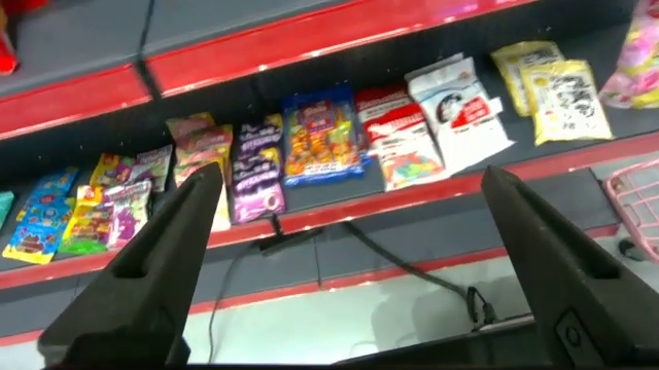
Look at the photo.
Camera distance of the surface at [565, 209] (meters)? 0.971
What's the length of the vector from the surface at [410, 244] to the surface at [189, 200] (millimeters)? 971
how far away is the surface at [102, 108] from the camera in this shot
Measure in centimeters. 36.3
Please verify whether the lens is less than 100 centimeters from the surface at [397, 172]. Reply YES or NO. YES
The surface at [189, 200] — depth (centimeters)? 10.1
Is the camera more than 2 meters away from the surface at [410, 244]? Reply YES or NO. NO
